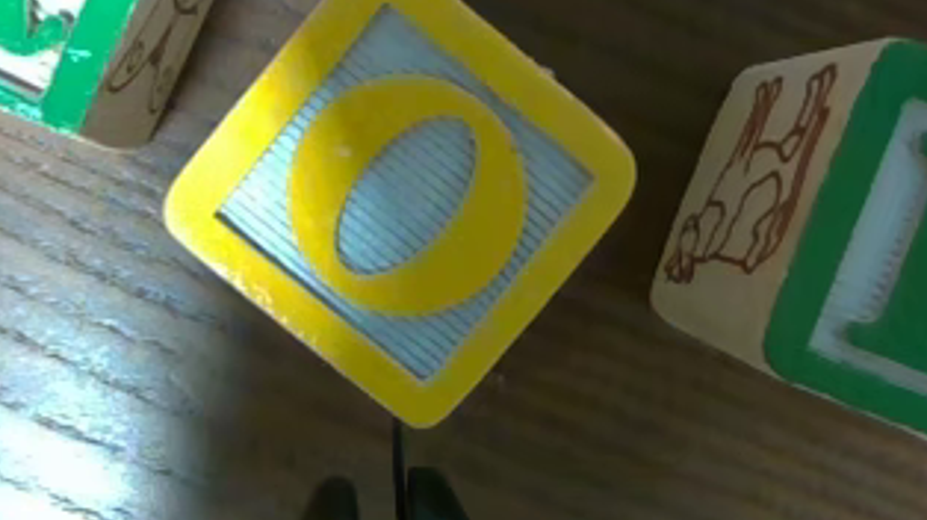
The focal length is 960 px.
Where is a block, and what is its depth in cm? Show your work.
Pixel: (400, 196)
Edges: (264, 75), (542, 304)
Apparent size = √((542 - 264)² + (304 - 75)²) = 360 px
True size ≈ 3.0 cm
Distance from the camera = focal length · true size / apparent size = 960 · 3.0 / 360 = 8.0 cm
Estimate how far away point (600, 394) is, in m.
0.11
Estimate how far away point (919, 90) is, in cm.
7.9
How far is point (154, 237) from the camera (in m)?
0.11
